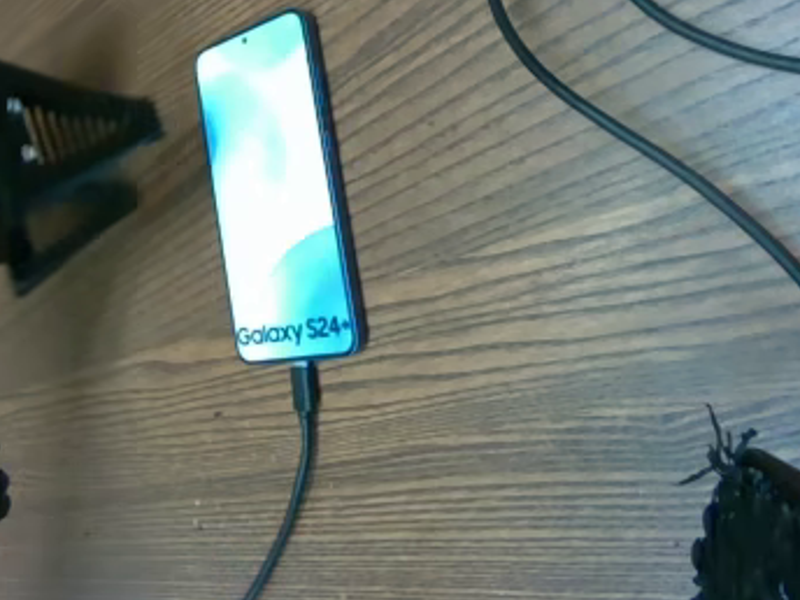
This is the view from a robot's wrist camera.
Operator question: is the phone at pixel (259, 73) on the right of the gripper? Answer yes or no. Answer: No.
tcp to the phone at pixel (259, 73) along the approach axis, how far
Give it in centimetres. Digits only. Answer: 28.1
